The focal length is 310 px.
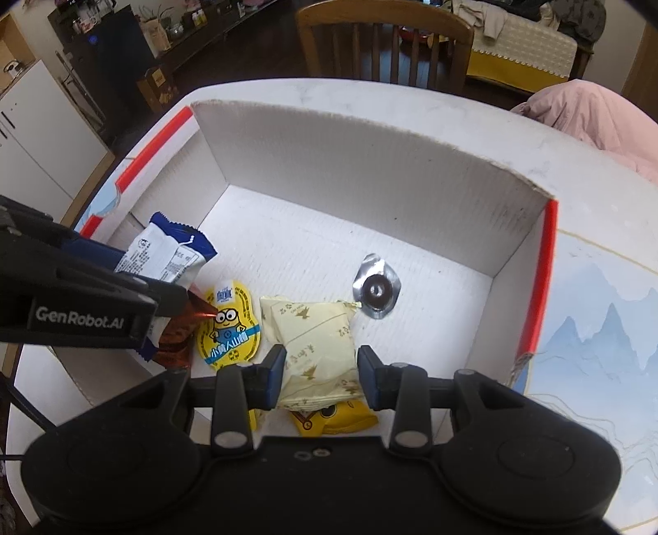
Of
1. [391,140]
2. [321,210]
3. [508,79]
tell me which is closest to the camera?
[391,140]

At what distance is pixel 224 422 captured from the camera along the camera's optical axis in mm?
63

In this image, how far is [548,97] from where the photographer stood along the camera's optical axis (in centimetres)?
39.7

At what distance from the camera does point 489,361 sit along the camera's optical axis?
15.3 cm

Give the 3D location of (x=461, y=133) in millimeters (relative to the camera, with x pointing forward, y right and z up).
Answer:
(301, 160, 169)

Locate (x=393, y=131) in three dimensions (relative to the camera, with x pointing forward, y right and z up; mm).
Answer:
(163, 41, 87)

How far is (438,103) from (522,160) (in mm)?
131

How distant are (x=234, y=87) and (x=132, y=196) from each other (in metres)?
0.32

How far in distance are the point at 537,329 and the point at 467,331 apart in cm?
11.0

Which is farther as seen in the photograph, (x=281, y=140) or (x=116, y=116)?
(x=116, y=116)

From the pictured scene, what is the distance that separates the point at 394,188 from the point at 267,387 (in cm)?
16.1

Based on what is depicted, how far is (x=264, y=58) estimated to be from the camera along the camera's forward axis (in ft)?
6.25

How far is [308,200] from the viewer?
0.27 metres

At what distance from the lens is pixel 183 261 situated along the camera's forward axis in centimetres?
16.4

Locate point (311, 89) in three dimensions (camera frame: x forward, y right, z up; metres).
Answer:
(0.370, -0.016, 0.266)

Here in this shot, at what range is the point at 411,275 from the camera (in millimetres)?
239

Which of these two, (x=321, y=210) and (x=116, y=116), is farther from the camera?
(x=116, y=116)

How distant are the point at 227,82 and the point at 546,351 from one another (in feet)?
7.72

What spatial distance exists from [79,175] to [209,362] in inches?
79.75

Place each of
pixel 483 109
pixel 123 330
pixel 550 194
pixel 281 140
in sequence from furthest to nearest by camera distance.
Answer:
pixel 483 109 > pixel 281 140 > pixel 550 194 > pixel 123 330

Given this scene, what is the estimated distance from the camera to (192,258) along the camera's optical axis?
0.17 metres

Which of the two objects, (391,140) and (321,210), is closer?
(391,140)

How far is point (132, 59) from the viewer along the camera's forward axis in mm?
1394
